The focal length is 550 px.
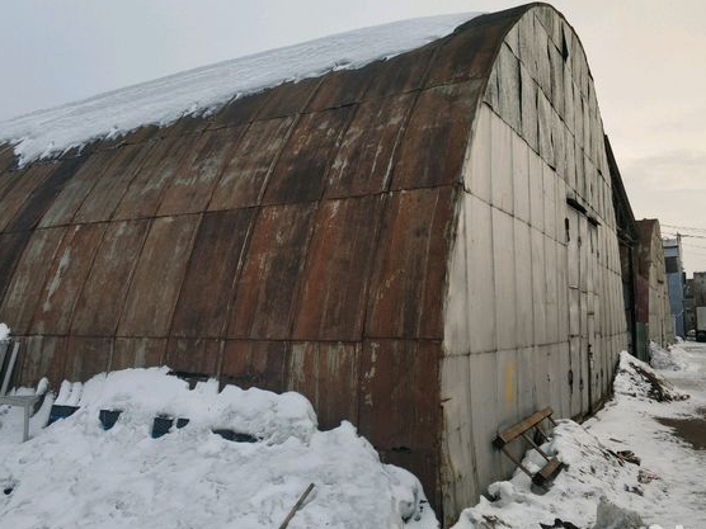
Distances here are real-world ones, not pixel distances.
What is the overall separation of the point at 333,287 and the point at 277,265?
113cm

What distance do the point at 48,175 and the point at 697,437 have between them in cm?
1594

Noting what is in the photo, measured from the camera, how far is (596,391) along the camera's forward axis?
1479 centimetres

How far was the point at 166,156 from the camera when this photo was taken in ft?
37.3

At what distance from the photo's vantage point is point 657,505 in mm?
7571

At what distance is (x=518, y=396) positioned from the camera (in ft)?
29.2

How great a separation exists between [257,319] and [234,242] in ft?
5.08

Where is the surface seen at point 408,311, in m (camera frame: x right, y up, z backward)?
(0.71, -0.60, -7.00)

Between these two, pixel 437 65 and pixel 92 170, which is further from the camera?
pixel 92 170

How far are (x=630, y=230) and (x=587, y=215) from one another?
1266 centimetres

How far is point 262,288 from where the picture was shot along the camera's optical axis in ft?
27.1

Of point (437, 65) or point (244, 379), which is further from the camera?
point (437, 65)

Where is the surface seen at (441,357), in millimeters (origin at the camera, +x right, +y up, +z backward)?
(1069, -1122, -6608)

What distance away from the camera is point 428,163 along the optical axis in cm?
794

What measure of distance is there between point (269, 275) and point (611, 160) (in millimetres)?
18358

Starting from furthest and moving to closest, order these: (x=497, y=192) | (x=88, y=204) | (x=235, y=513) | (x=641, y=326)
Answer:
(x=641, y=326) > (x=88, y=204) > (x=497, y=192) > (x=235, y=513)

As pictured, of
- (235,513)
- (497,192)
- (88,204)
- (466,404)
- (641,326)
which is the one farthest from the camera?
(641,326)

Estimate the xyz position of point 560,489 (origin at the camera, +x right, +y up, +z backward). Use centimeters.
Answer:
(286, -309, -748)

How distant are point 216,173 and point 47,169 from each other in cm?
604

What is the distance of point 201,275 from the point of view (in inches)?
353

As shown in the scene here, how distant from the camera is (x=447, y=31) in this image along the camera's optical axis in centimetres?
1088

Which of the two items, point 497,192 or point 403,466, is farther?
point 497,192

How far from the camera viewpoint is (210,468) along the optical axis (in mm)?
6692
